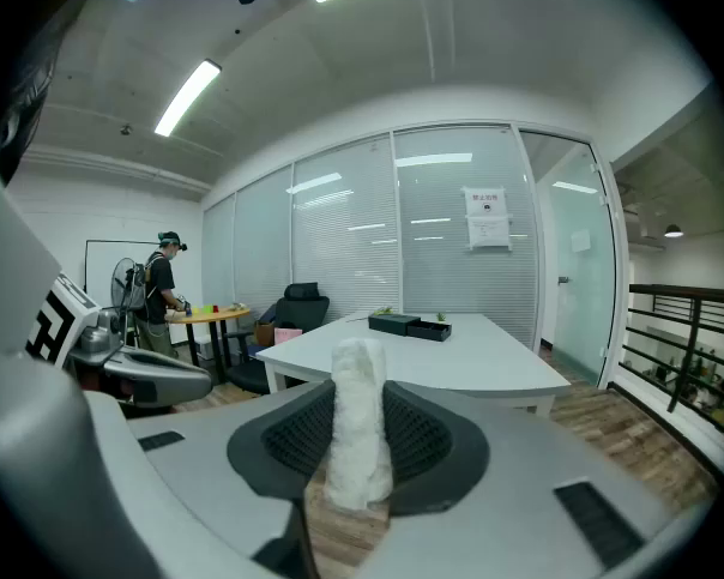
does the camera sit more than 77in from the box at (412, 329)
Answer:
No
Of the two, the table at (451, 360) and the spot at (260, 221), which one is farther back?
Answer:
The spot at (260, 221)
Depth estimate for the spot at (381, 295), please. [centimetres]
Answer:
Around 152.6cm
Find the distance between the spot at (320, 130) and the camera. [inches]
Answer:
Around 65.9in
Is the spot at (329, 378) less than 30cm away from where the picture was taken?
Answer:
No
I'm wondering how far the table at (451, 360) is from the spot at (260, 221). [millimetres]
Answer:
Around 2382mm
